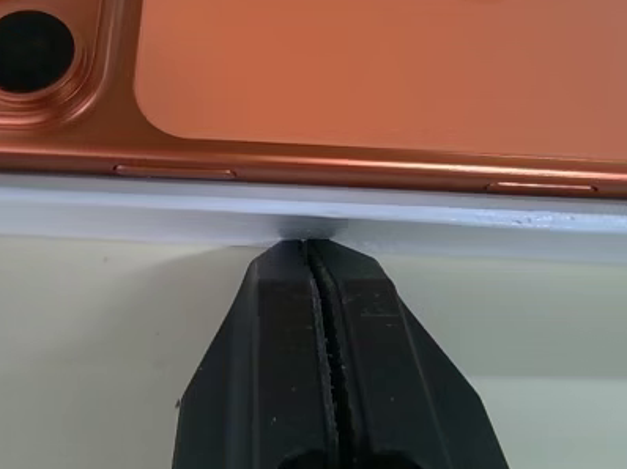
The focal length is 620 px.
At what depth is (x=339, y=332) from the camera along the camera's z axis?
0.069 m

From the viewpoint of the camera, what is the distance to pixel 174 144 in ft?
0.270

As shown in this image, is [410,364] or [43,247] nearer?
[410,364]

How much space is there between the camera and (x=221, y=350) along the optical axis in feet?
0.229

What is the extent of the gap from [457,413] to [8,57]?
0.070 metres

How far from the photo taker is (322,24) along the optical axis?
0.294 ft

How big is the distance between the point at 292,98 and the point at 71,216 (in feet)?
0.120

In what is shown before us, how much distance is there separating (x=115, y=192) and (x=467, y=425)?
0.173ft

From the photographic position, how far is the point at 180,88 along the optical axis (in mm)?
85

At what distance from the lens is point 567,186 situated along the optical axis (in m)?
0.090

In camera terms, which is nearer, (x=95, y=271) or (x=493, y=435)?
(x=493, y=435)

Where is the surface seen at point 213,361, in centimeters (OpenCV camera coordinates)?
(-1.1, 1.4, 6.8)

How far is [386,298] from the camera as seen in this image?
76mm

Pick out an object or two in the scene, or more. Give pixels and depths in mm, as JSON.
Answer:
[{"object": "shallow white cardboard tray", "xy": [27, 210], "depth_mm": 87}]

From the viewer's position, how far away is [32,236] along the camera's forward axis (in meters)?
0.099

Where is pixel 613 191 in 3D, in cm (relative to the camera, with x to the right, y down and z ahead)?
(4.2, -0.6, 9.2)
